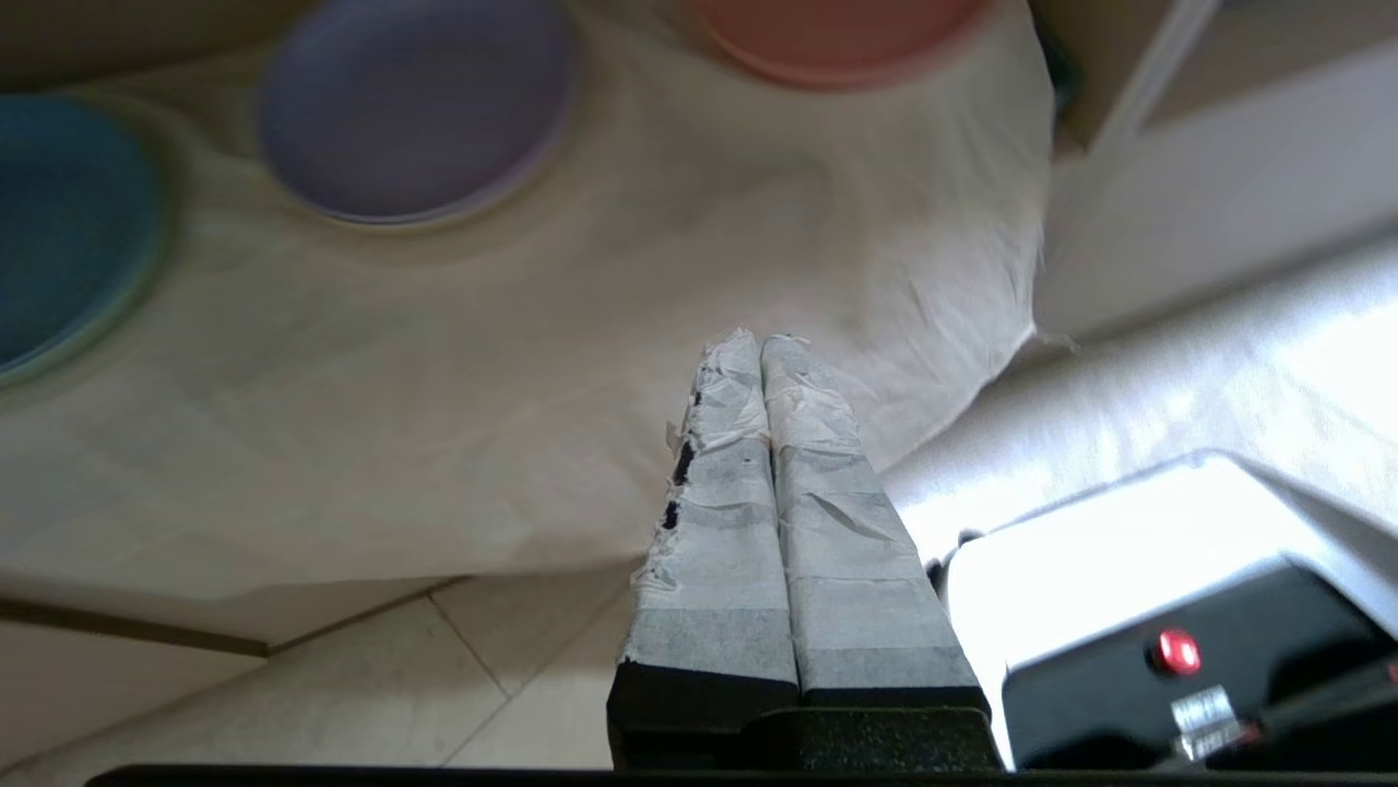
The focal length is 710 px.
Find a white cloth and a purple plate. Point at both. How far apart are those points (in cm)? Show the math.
White cloth: pixel (371, 406), depth ≈ 41.7 cm
Purple plate: pixel (419, 89), depth ≈ 45.7 cm
Offset in the image plane ≈ 20.7 cm
Depth offset = 45.7 - 41.7 = 4.0 cm
Distance = √(offset in the image plane² + depth offset²) = √(20.7² + 4.0²) = 21.1 cm
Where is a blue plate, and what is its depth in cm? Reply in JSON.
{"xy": [80, 178], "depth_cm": 44.5}
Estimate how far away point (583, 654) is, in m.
0.79
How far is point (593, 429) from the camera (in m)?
0.45
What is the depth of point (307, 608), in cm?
70.7
